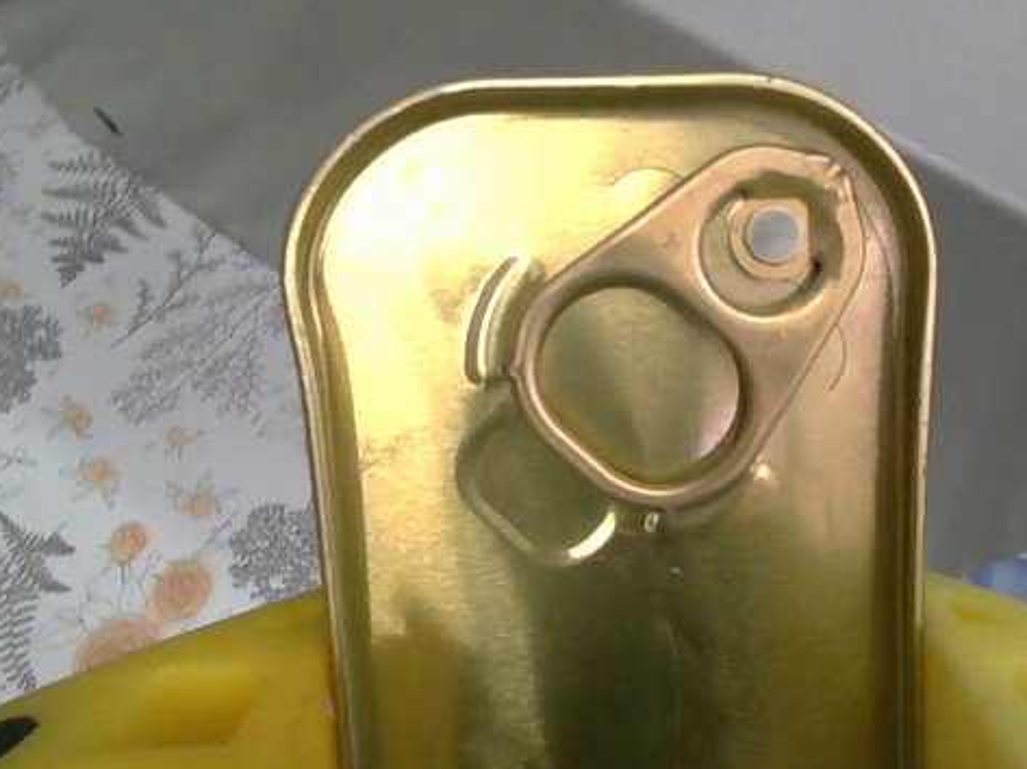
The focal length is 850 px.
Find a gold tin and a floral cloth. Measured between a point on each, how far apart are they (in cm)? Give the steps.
Gold tin: pixel (611, 318), depth ≈ 7.5 cm
Floral cloth: pixel (116, 485), depth ≈ 44.5 cm
Offset across the image ≈ 28.3 cm
Depth offset = 44.5 - 7.5 = 37.0 cm
Total distance = √(offset across the image² + depth offset²) = √(28.3² + 37.0²) = 46.6 cm
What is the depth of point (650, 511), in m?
0.075
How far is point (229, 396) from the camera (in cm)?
47.0
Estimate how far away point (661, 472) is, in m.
0.075
